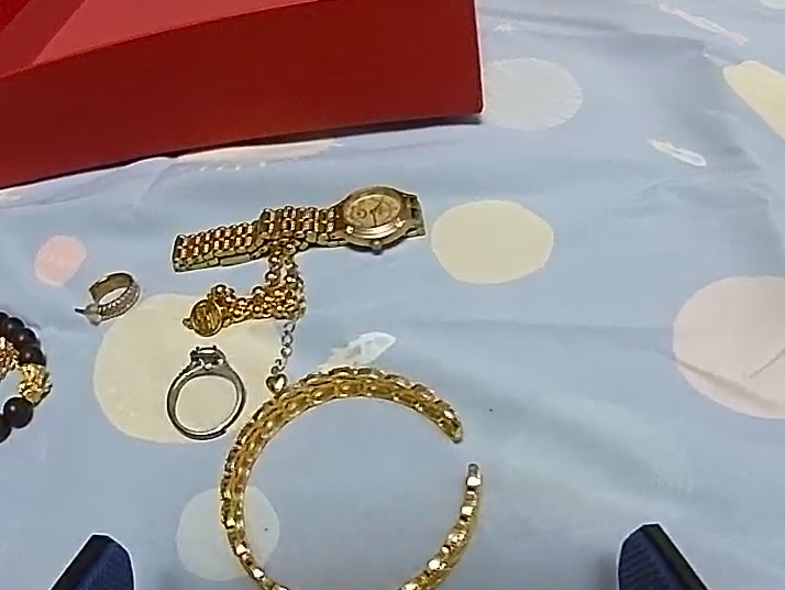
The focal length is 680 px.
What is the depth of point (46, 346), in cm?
18.9
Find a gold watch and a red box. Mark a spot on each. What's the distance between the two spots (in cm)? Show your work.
Gold watch: at (366, 219), depth ≈ 19.5 cm
Red box: at (366, 15), depth ≈ 18.8 cm
Offset across the image ≈ 6.3 cm
Depth offset = 19.5 − 18.8 = 0.7 cm
Straight-line distance = √(offset across the image² + depth offset²) = √(6.3² + 0.7²) = 6.3 cm
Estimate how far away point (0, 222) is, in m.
0.216
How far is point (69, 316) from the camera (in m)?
0.194
